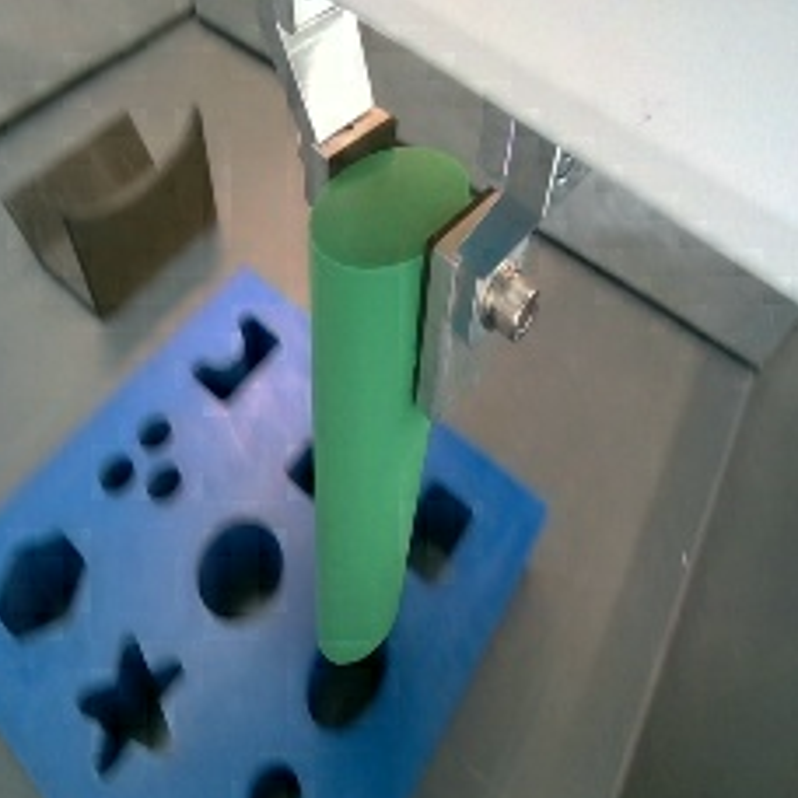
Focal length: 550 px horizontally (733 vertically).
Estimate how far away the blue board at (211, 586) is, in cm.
25.4
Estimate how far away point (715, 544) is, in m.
0.33
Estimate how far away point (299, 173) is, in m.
0.50
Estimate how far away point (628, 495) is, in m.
0.36
